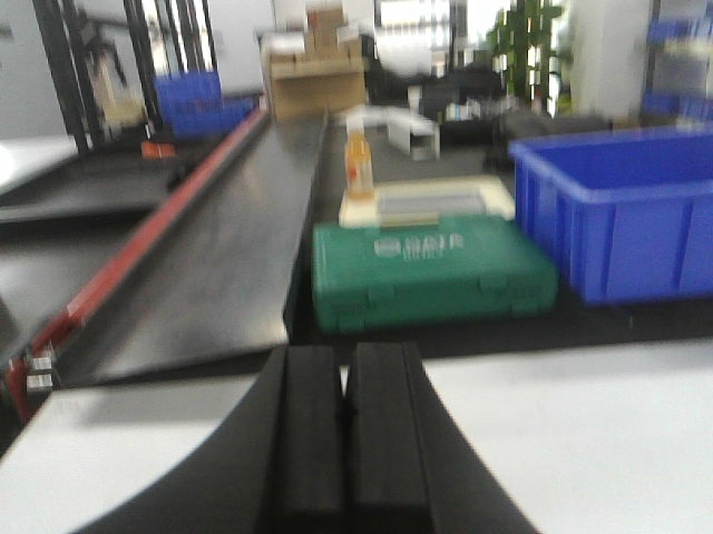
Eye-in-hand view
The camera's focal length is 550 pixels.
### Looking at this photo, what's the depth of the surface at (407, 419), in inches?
Approx. 3.6 inches.

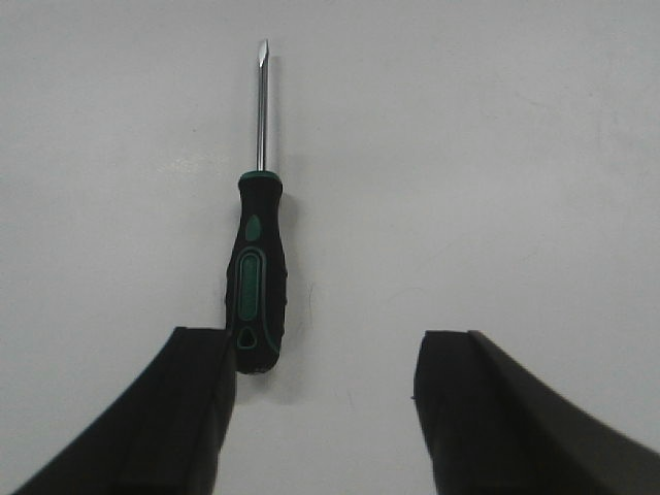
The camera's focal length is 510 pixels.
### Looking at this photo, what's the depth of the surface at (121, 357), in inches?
Approx. 11.1 inches.

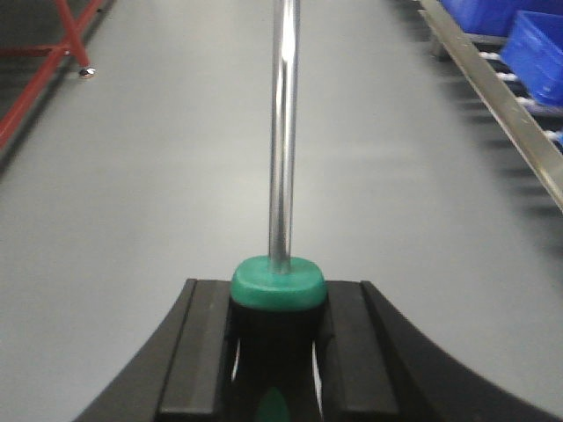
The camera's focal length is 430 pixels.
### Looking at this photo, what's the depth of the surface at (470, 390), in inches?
Approx. 2.9 inches.

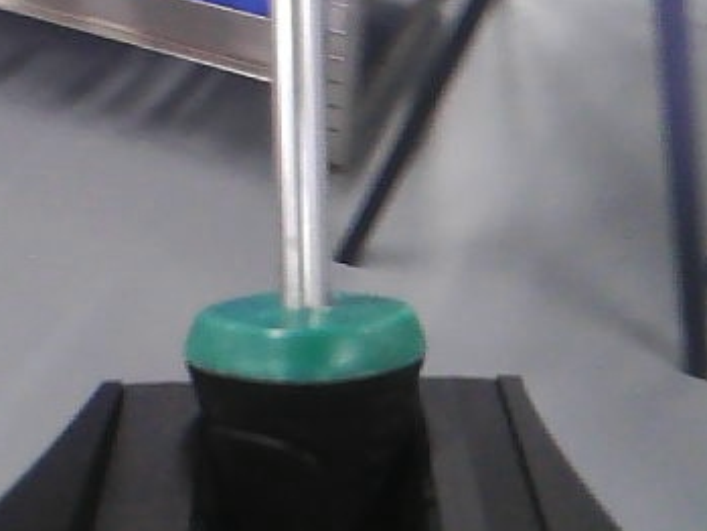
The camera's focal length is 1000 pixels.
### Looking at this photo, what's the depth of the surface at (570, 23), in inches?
Approx. 87.6 inches.

